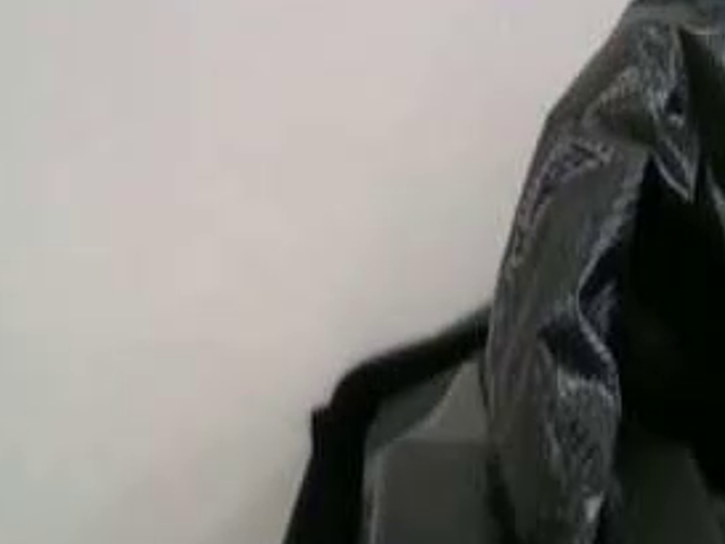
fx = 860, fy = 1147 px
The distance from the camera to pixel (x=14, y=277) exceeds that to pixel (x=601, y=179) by 20.9 cm.
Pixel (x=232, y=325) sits 35.4 cm from the camera.
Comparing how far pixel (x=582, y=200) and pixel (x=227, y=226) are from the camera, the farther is pixel (x=227, y=226).
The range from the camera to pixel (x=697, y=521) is 10.1 cm.
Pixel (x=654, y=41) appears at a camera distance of 12.6 cm.
